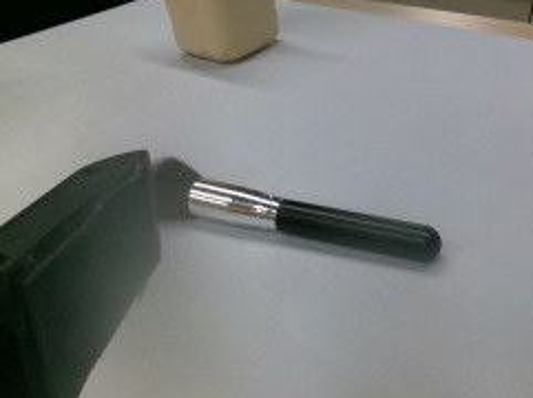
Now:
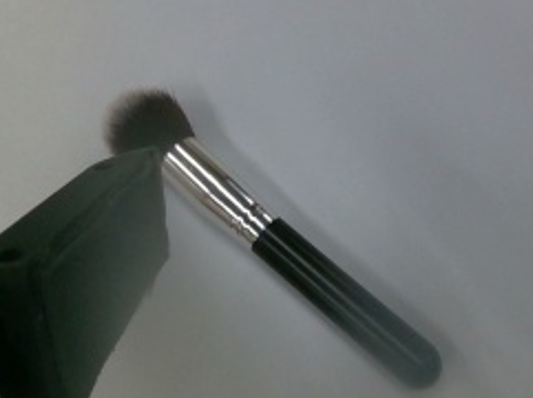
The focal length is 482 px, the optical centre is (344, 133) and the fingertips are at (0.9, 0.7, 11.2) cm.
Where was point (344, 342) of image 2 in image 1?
[357, 259]
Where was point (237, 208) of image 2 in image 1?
[256, 201]
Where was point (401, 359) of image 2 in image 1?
[409, 239]
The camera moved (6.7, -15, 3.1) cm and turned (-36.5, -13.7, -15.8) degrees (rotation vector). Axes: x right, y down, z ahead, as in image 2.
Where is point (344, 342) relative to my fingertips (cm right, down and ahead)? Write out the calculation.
Match in image 1: (357, 259)
Lens distortion: small
With the camera's turn undone = (357, 259) rotated by (36.5, 13.7, 15.8) degrees = (489, -42)
Disparity in y = -42 - 342 = -384 px
Pixels from centre = -42 - 133 = -175 px
Depth = (focal length · move down - pixels from centre · move ahead) / disparity = (482 · (-15) - (-175) · 3.1) / (-384) = (-7230 - (-542.5)) / (-384) = -6687.5 / (-384) = 17.4 cm
Right of the camera = (x - centre x) · depth / focal length = (344 - 344) · 17.4 / 482 = 0.0 cm
Down from the camera = (y - centre y) · depth / focal length = (342 - 133) · 17.4 / 482 = 7.5 cm
Offset = (right, down, depth) - fingertips = (0.0, 7.5, 17.4) - (0.9, 0.7, 11.2) = (-0.9, 6.8, 6.2) cm
Would the fingertips close on that exact spot? no
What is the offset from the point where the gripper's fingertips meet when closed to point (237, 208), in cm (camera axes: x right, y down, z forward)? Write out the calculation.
Match in image 1: (256, 201)
Lens distortion: small
With the camera's turn undone = (256, 201) rotated by (36.5, 13.7, 15.8) degrees = (401, -138)
Disparity in y = -138 - 208 = -346 px
Pixels from centre = -138 - 133 = -271 px
Depth = (focal length · move down - pixels from centre · move ahead) / disparity = (482 · (-15) - (-271) · 3.1) / (-346) = (-7230 - (-840.1)) / (-346) = -6389.9 / (-346) = 18.5 cm
Right of the camera = (x - centre x) · depth / focal length = (237 - 344) · 18.5 / 482 = -4.1 cm
Down from the camera = (y - centre y) · depth / focal length = (208 - 133) · 18.5 / 482 = 2.9 cm
Offset = (right, down, depth) - fingertips = (-4.1, 2.9, 18.5) - (0.9, 0.7, 11.2) = (-5.0, 2.2, 7.3) cm
Would the fingertips close on that exact spot? no
